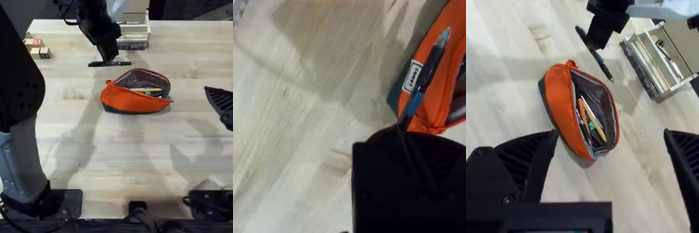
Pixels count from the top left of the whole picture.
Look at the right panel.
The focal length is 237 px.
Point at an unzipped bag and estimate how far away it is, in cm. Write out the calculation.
Position in the image: (581, 119)
Edge pixels: (554, 65), (609, 151)
Size in the image = √((609 - 554)² + (151 - 65)²) = 102 px
Real size ≈ 21.9 cm
Distance = focal length · real size / size in the image = 237 · 21.9 / 102 = 50.9 cm
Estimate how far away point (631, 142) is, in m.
0.60
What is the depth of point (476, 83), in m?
0.49
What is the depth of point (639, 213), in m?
0.54
